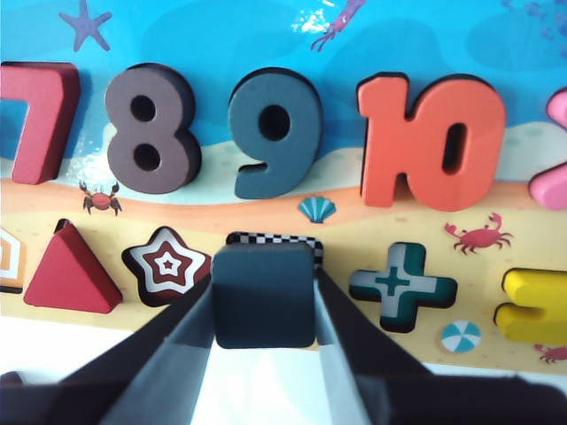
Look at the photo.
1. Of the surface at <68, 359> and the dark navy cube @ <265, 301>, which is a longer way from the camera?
surface at <68, 359>
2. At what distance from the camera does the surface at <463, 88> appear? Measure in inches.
4.2
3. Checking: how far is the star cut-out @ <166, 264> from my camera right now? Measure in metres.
0.152
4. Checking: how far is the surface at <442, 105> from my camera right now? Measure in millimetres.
109
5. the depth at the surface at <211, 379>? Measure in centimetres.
16.3
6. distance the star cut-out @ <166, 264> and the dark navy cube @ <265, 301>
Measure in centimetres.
5.7
